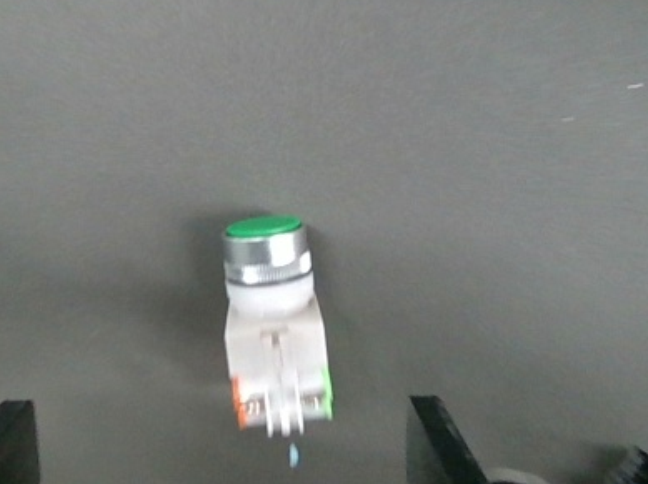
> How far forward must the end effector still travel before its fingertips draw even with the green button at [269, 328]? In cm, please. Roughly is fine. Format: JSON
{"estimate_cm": 3}
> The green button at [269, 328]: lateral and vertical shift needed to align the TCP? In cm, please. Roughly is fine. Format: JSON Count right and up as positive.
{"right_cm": 1, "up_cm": 2}
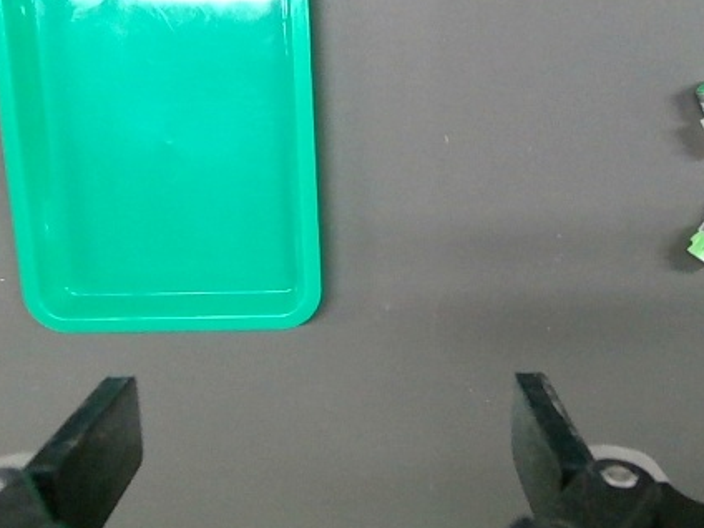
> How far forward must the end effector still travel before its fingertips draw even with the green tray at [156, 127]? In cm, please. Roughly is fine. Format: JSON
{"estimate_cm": 41}
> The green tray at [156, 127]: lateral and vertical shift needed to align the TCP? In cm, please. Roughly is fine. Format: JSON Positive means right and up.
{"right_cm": -18, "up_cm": 7}
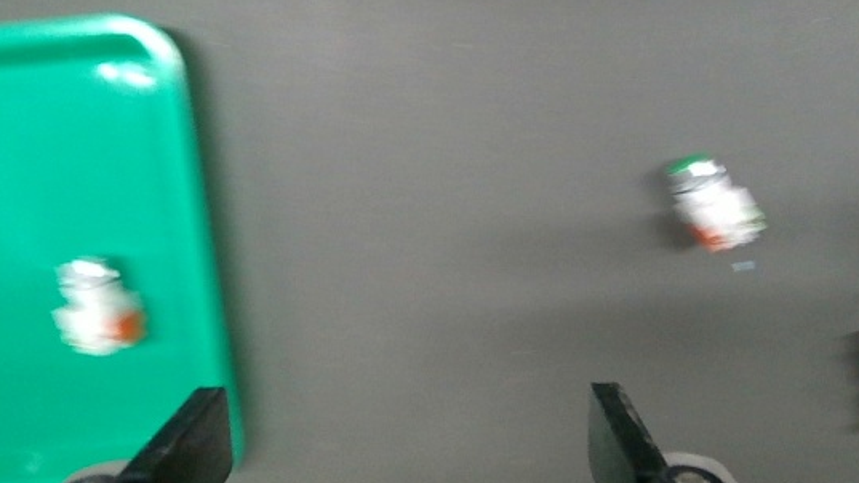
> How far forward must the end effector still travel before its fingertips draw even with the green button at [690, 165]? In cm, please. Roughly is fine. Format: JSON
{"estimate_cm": 25}
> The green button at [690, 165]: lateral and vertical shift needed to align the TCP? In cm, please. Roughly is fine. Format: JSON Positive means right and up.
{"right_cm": 17, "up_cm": 6}
